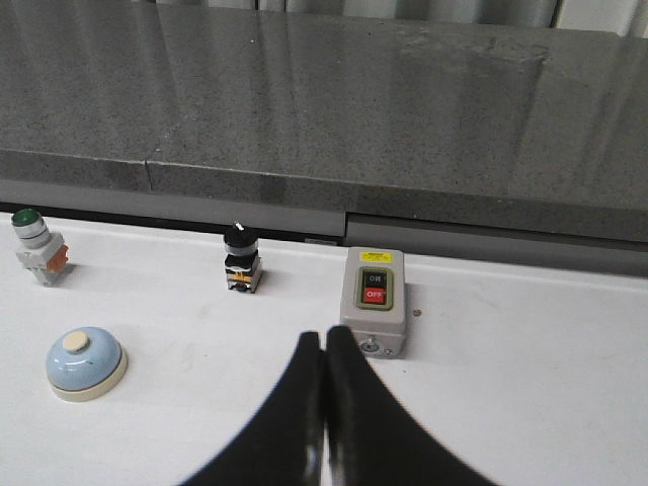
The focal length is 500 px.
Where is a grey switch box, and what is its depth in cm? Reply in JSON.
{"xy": [372, 306], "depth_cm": 44.6}
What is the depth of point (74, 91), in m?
0.676
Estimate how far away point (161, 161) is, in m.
0.547
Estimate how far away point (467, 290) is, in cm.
54.0
